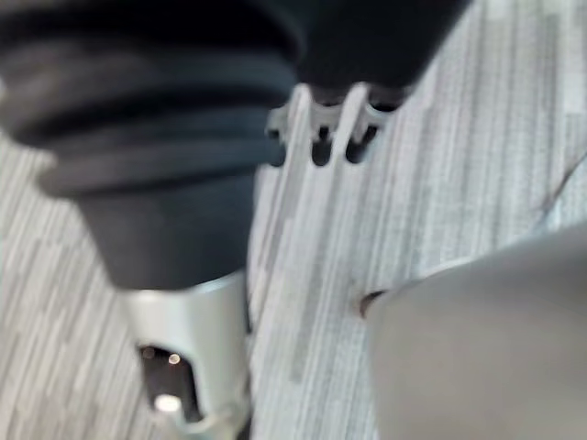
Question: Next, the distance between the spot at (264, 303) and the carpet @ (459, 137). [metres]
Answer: roughly 0.570 metres

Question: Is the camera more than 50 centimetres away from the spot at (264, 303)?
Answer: yep

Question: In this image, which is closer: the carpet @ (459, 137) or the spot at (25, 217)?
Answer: the carpet @ (459, 137)

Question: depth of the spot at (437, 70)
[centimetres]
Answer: roughly 64.8 centimetres

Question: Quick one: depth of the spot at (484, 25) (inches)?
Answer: roughly 24.9 inches

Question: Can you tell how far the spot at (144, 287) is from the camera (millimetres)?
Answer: roughly 55 millimetres

